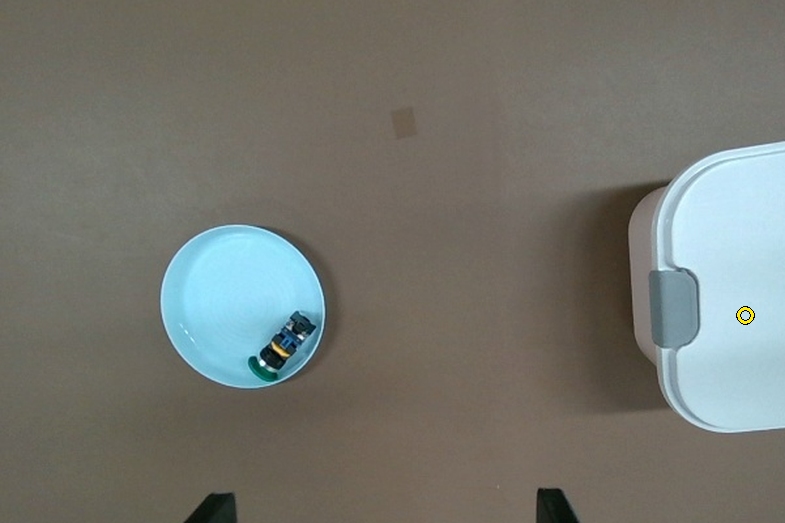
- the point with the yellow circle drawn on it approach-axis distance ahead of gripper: 25.2 centimetres
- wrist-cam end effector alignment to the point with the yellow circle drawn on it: Right by 27.5 centimetres, up by 3.4 centimetres
